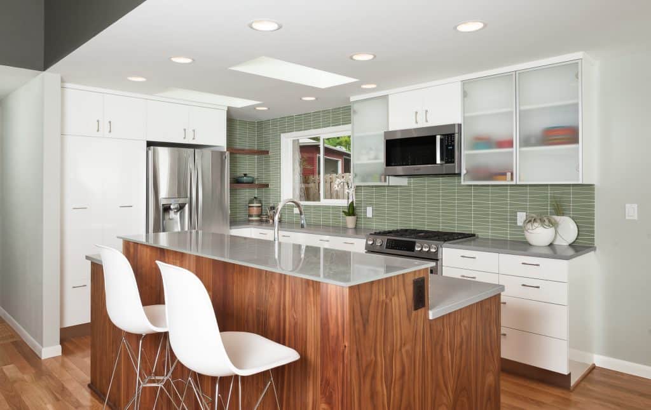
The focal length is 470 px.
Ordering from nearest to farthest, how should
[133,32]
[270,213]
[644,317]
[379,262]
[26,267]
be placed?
[379,262], [133,32], [644,317], [26,267], [270,213]

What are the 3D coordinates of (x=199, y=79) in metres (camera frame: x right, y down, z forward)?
(-1.05, -1.04, 3.89)

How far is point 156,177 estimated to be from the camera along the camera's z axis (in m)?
4.57

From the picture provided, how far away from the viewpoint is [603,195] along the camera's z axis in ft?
11.4

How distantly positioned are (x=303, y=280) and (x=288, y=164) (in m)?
4.30

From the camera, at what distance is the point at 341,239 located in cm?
455

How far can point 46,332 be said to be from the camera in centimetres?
377

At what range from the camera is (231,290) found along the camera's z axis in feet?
7.48

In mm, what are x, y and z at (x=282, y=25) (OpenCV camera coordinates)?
(-239, -1000, 2607)

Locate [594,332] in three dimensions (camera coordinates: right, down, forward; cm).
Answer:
(202, 96, 353)

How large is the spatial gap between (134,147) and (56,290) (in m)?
1.45

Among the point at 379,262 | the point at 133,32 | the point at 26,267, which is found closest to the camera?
the point at 379,262

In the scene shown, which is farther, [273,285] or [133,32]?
[133,32]

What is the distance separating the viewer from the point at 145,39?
9.46 ft

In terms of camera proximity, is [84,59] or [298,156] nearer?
[84,59]

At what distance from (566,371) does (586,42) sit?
2.13 m

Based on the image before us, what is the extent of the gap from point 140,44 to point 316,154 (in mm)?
3018

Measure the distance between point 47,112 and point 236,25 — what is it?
212cm

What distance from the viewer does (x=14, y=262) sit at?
456 cm

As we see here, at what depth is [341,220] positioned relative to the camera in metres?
5.38

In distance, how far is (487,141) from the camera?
369 cm

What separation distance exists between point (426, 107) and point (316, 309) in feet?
8.99
